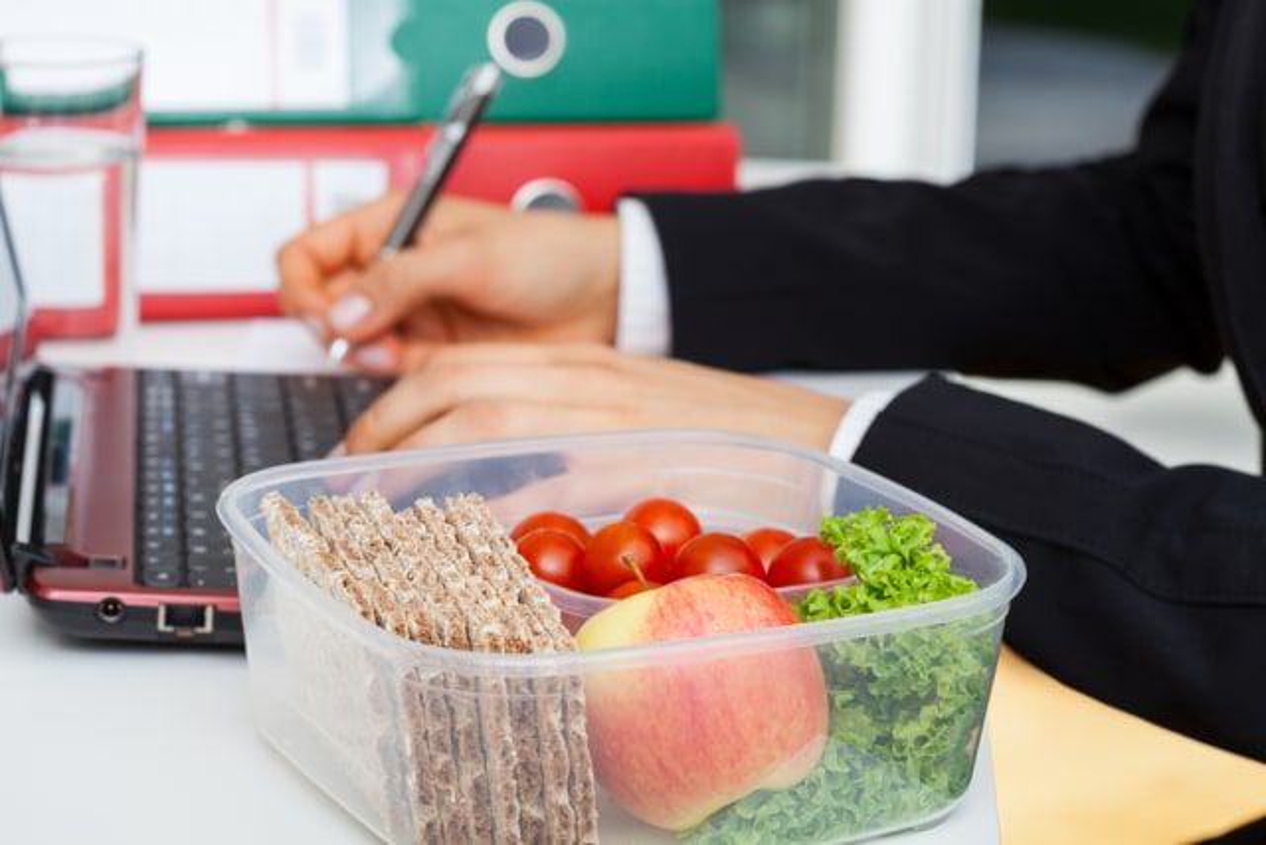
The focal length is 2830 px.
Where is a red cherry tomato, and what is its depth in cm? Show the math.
Pixel: (806, 564)
Endpoints: (770, 566), (847, 566)
Size in the image = 847 − 770 = 77 px
Real size ≈ 2.4 cm
Distance from the camera = focal length × real size / size in the image = 2830 × 2.4 / 77 = 88.2 cm
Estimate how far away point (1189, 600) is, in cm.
93.2
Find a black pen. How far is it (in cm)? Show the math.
Pixel: (440, 163)
Endpoints: (333, 361), (491, 64)
Size in the image = √((491 − 333)² + (361 − 64)²) = 336 px
Real size ≈ 14.9 cm
Distance from the camera = focal length × real size / size in the image = 2830 × 14.9 / 336 = 125.5 cm
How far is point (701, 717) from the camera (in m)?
0.767
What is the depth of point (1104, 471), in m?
0.964
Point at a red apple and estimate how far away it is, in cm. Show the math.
Pixel: (701, 701)
Endpoints: (639, 818), (764, 582)
Size in the image = √((764 − 639)² + (818 − 582)²) = 267 px
Real size ≈ 7.3 cm
Distance from the camera = focal length × real size / size in the image = 2830 × 7.3 / 267 = 77.4 cm
